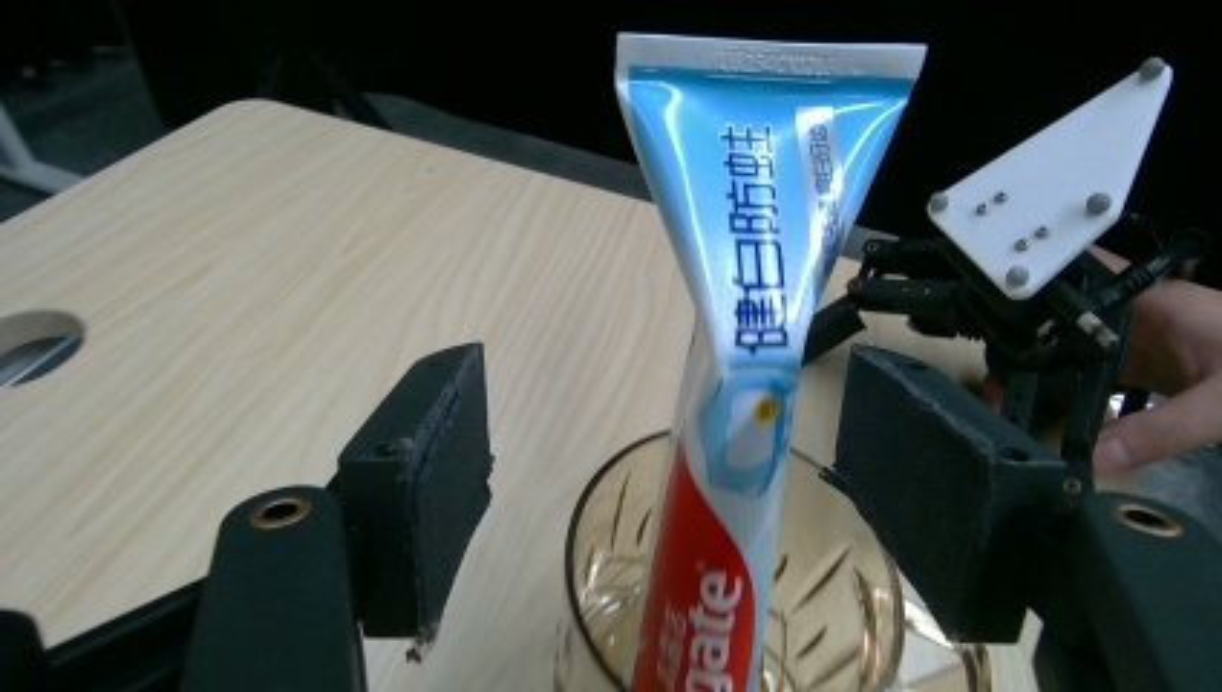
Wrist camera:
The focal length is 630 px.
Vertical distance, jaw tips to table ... 14.8 cm
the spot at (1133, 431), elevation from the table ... 5.7 cm
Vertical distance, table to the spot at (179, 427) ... 0.0 cm
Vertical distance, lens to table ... 23.3 cm
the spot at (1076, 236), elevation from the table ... 13.2 cm
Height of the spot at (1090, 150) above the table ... 14.9 cm
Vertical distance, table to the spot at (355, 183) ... 0.0 cm
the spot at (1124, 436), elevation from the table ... 5.4 cm
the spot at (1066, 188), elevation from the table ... 13.9 cm
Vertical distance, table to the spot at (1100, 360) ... 8.6 cm
